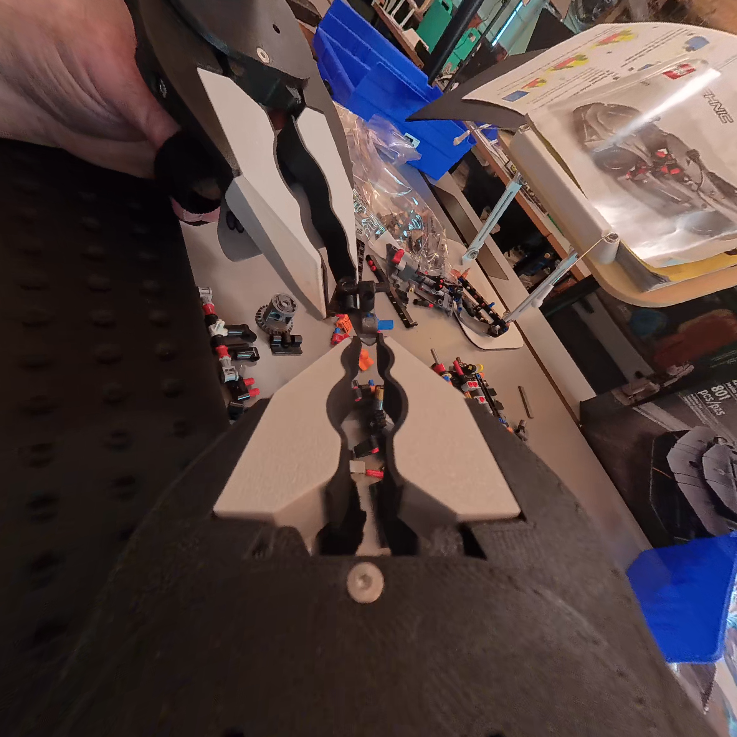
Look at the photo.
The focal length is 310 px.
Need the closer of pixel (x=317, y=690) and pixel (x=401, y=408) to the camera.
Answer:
pixel (x=317, y=690)
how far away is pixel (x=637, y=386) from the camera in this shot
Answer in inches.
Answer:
~18.2 inches
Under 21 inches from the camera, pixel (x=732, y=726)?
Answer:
yes
